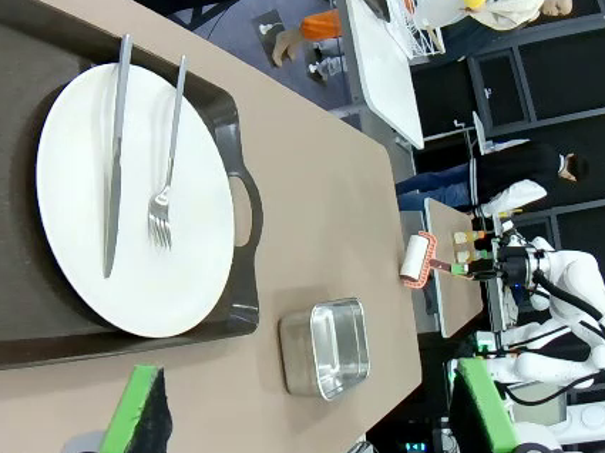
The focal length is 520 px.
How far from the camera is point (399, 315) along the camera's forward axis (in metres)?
1.128

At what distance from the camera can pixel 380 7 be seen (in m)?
1.484

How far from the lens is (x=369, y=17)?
1.456m

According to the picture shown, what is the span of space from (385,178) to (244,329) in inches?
29.22

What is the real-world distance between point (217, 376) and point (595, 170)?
391.3cm

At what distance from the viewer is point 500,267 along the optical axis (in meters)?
1.119

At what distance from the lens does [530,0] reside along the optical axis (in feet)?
6.629

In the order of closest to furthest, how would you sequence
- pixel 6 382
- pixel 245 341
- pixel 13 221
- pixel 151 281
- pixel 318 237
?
pixel 6 382 → pixel 13 221 → pixel 151 281 → pixel 245 341 → pixel 318 237

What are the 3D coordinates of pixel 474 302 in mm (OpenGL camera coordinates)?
(891, -393, -2555)

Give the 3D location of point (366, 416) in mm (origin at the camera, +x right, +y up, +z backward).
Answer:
(114, -337, -871)

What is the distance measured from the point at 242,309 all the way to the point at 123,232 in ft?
0.622

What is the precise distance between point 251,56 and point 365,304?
1.836 metres

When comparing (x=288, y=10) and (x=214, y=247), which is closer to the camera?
(x=214, y=247)

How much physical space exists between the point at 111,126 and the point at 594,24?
4.177m

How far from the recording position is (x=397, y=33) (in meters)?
1.671

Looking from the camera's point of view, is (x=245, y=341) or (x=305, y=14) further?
(x=305, y=14)

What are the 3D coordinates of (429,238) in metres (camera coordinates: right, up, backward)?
(0.301, -0.028, -1.202)

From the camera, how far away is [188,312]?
1.583 ft

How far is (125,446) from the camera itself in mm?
100

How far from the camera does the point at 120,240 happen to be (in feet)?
1.418

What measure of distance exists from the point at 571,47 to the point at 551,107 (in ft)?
1.755

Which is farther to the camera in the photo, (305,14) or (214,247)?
(305,14)

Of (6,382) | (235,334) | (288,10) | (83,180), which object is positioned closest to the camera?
(6,382)
